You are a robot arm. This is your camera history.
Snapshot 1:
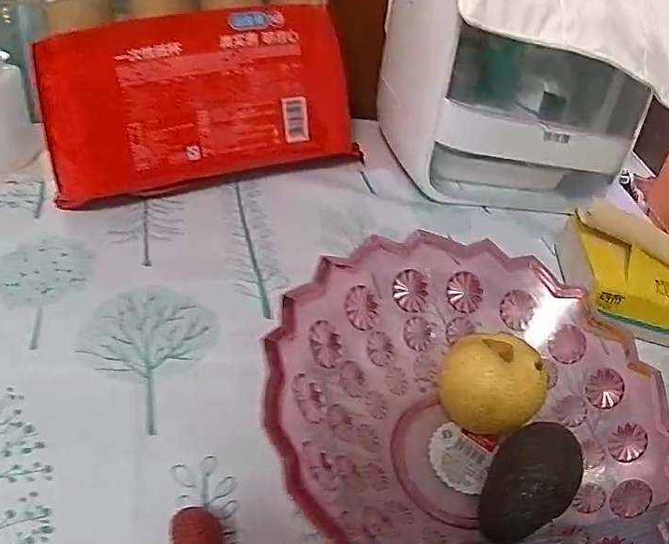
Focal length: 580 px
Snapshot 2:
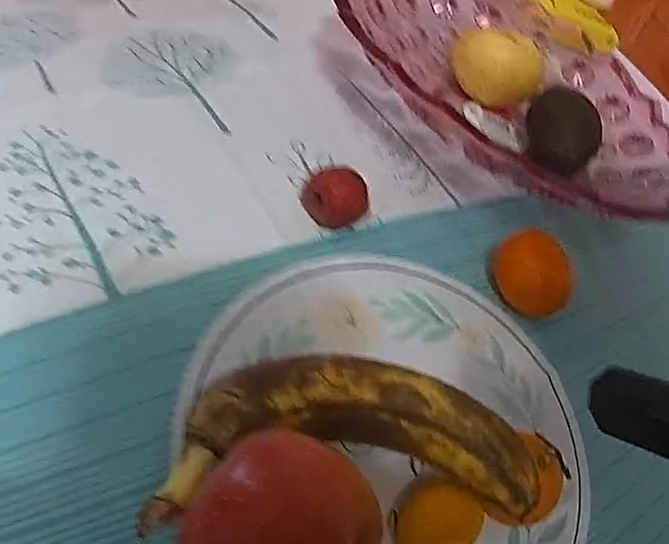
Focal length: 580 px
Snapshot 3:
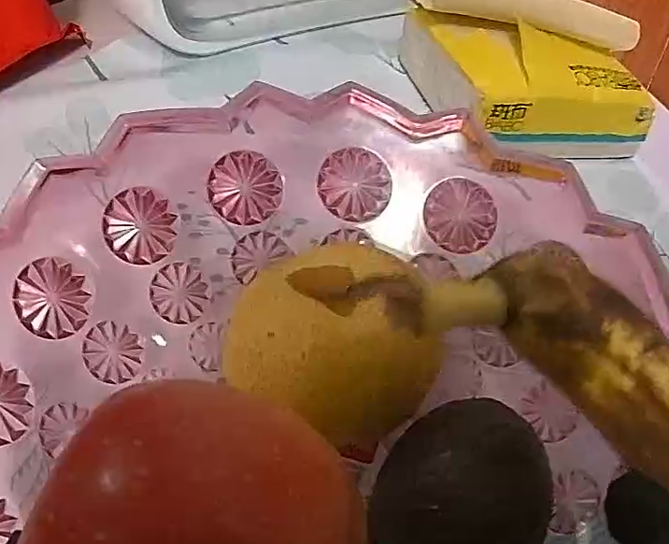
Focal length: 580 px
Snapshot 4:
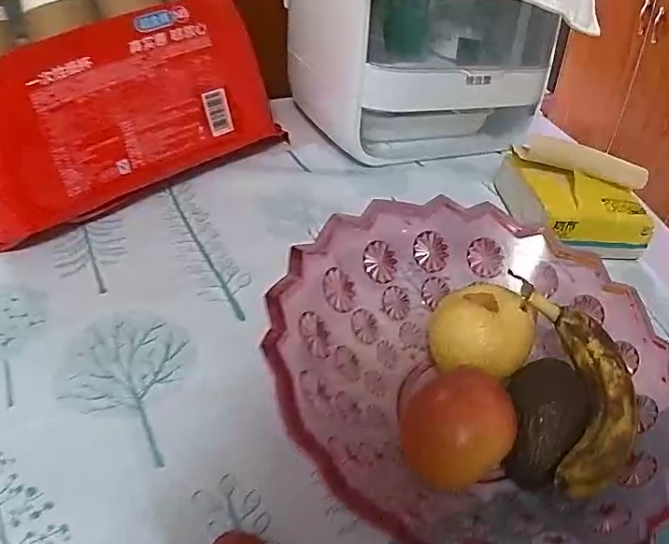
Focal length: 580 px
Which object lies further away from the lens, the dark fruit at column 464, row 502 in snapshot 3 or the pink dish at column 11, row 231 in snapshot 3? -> The pink dish
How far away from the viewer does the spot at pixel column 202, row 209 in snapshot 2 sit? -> 28.6 cm
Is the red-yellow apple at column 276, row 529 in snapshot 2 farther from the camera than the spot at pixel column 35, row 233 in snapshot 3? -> No
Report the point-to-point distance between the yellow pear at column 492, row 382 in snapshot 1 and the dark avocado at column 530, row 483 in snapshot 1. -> 6.5 cm
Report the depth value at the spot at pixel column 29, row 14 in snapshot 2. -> 36.8 cm
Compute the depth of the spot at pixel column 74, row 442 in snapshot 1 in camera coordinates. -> 31.1 cm
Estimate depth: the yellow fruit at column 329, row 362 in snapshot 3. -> 16.3 cm
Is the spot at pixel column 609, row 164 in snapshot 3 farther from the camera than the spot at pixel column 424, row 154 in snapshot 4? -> No
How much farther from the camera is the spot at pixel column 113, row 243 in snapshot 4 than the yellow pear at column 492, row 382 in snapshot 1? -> 11.2 cm
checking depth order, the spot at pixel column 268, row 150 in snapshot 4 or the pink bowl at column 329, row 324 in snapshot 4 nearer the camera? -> The pink bowl at column 329, row 324 in snapshot 4
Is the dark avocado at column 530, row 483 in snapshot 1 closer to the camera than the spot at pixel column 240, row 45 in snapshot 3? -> Yes
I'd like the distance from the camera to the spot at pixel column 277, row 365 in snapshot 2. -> 21.7 cm
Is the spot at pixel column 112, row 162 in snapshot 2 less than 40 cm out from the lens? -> Yes
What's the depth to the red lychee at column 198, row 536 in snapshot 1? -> 25.9 cm
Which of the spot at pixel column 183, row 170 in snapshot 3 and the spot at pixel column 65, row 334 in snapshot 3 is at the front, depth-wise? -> The spot at pixel column 65, row 334 in snapshot 3
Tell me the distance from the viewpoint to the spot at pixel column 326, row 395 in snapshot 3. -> 16.2 cm
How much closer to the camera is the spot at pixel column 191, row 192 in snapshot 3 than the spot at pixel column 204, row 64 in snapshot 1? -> 24.6 cm
